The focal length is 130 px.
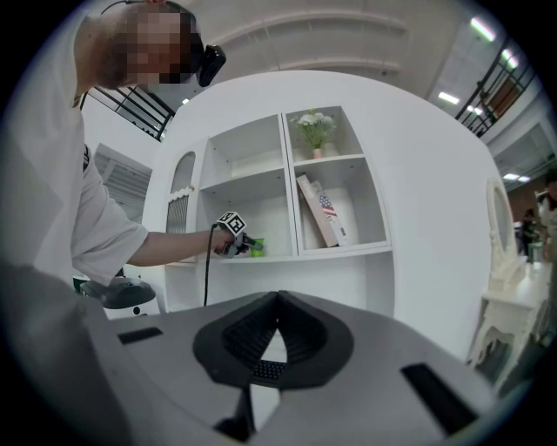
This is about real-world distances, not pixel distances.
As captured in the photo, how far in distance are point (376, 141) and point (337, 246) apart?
694 millimetres

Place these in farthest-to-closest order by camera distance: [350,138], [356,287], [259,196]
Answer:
[259,196], [356,287], [350,138]

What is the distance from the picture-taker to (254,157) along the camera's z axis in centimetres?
79.2

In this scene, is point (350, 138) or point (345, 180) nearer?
point (350, 138)

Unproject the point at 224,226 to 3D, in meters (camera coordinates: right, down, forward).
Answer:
(-0.190, 0.011, 0.443)

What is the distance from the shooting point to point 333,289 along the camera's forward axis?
0.55 metres

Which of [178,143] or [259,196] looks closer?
[259,196]

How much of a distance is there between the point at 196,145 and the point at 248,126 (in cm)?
31.7

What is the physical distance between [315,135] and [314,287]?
689mm

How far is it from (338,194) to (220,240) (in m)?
0.57

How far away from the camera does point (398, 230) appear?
503 mm

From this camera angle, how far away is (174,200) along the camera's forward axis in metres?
0.57

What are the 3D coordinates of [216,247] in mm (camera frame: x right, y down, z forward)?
(-222, 88, 436)

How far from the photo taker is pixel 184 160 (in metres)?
0.62

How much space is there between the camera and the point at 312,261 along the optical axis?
0.59 m

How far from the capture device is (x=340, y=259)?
22.21 inches

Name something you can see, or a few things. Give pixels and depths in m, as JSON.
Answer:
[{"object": "cup", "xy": [257, 248], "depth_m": 0.520}]

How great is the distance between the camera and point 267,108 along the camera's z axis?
32.49 inches
